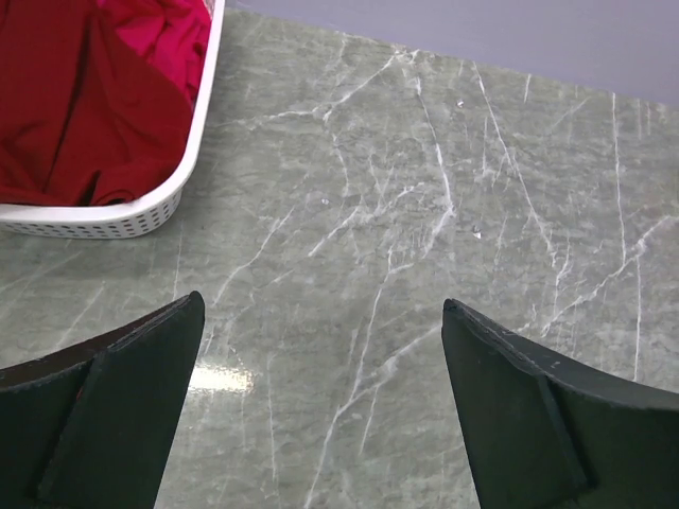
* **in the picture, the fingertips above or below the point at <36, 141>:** Below
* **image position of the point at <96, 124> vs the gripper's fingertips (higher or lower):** Higher
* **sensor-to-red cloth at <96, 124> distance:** 35.4 centimetres
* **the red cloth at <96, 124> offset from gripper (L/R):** Left by 20.6 centimetres
